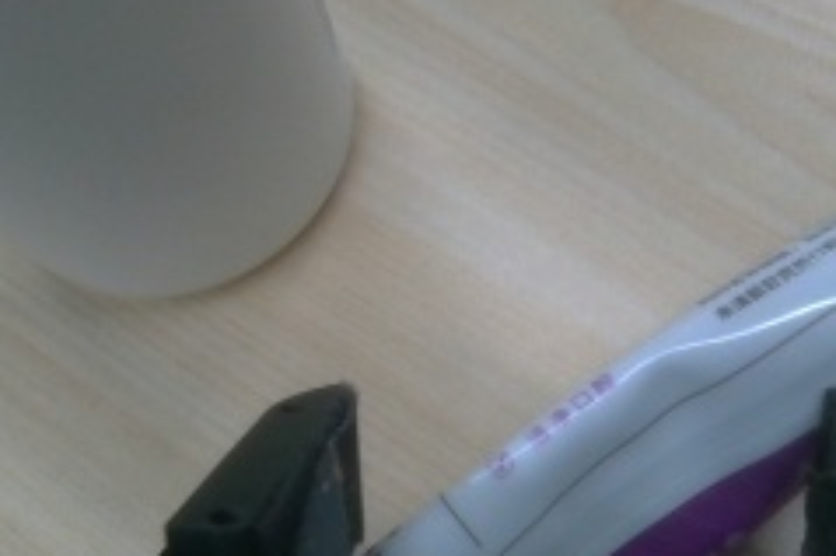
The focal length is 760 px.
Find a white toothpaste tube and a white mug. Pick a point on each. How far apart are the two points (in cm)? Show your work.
White toothpaste tube: pixel (550, 550), depth ≈ 9.8 cm
White mug: pixel (106, 103), depth ≈ 9.5 cm
Difference in the image plane ≈ 8.0 cm
Depth difference = 9.8 - 9.5 = 0.3 cm
Total distance = sqrt(difference in the image plane^2 + depth difference^2) = sqrt(8.0^2 + 0.3^2) = 8.0 cm
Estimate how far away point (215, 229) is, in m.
0.126
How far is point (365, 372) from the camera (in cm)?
13.8
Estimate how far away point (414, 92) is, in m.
0.151
